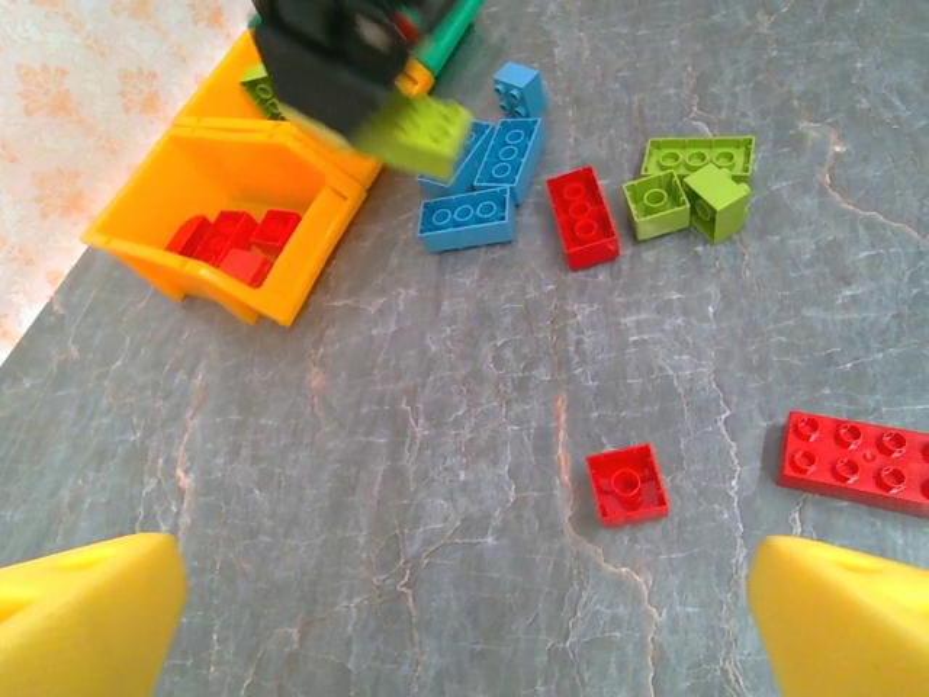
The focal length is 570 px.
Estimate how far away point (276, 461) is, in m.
0.369
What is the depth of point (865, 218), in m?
0.317
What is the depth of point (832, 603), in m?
0.075
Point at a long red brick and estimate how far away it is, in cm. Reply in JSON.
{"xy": [857, 459], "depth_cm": 24.5}
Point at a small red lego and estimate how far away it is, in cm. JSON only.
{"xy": [627, 484], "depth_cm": 27.6}
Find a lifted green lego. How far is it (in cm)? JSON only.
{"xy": [423, 134], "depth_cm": 27.0}
